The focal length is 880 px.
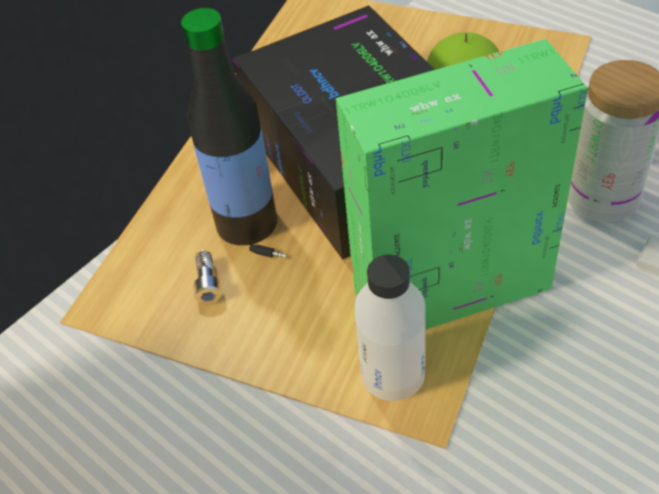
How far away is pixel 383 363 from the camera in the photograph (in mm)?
667

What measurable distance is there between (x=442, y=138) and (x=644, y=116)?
0.721ft

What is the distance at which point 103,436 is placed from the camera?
709 millimetres

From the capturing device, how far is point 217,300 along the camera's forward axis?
0.78 meters

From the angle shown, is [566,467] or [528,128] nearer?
[528,128]

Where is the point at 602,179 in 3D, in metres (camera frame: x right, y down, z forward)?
(0.235, -0.058, 0.768)

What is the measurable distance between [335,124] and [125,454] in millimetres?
333

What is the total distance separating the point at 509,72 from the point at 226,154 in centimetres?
24.7

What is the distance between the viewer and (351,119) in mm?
596

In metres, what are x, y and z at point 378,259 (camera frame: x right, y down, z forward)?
(0.034, 0.009, 0.630)

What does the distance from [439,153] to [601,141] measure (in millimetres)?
210

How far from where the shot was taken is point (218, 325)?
0.77 m

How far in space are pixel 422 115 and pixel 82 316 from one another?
0.38 meters

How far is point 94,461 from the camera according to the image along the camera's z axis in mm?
696

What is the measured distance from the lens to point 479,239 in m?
0.68

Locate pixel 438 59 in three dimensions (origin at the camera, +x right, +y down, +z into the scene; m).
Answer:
(0.108, -0.186, 0.882)

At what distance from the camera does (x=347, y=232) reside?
782 millimetres

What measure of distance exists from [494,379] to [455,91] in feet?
0.80

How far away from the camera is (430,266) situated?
68.5cm
